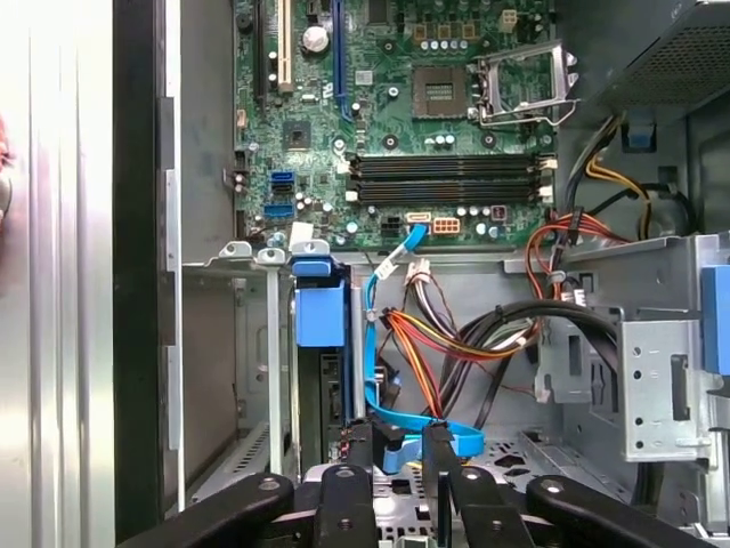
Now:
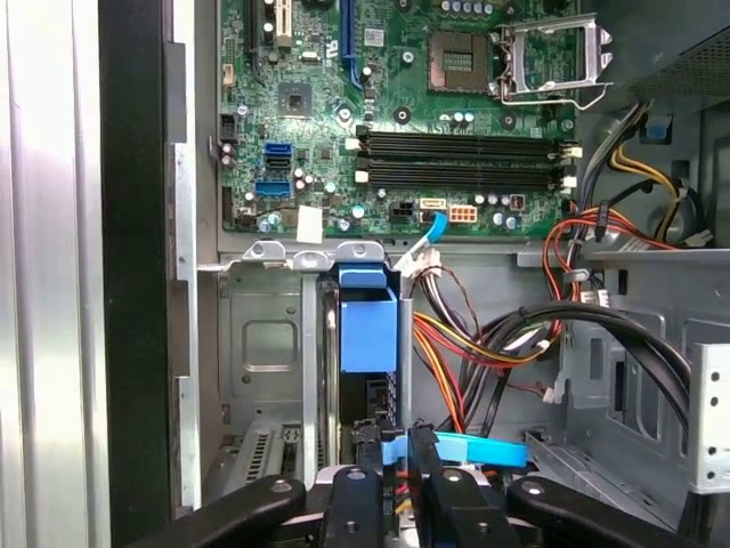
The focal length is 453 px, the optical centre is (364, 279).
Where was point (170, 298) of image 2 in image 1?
[160, 285]
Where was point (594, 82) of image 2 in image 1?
[564, 100]
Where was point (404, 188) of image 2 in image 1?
[393, 205]
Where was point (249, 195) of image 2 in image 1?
[258, 217]
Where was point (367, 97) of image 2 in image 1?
[359, 128]
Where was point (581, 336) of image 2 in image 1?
[558, 333]
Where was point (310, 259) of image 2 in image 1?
[271, 255]
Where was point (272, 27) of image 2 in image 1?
[275, 77]
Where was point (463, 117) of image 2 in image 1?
[444, 139]
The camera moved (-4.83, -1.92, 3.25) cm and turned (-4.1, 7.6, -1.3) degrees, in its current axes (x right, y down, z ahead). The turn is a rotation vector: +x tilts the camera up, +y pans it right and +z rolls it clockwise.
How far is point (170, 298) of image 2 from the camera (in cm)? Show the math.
In image 1: (160, 285)
Lens distortion: small
Corrected for the turn = (160, 285) rotated by (4.1, -7.6, 1.3) degrees = (82, 246)
Parallax in x = 82 - 170 = -88 px
Pixels from centre = 82 - 364 = -282 px
Depth = (focal length * move right - pixels from centre * move ahead) / parallax = (453 * (-4.83) - (-282) * 3.25) / (-88) = (-2187.99 - (-916.5)) / (-88) = -1271.49 / (-88) = 14.4 cm
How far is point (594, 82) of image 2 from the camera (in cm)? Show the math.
In image 1: (564, 100)
Lens distortion: small
Corrected for the turn = (564, 100) rotated by (4.1, -7.6, 1.3) degrees = (505, 75)
Parallax in x = 505 - 594 = -89 px
Pixels from centre = 505 - 364 = 141 px
Depth = (focal length * move right - pixels from centre * move ahead) / parallax = (453 * (-4.83) - 141 * 3.25) / (-89) = (-2187.99 - 458.25) / (-89) = -2646.24 / (-89) = 29.7 cm
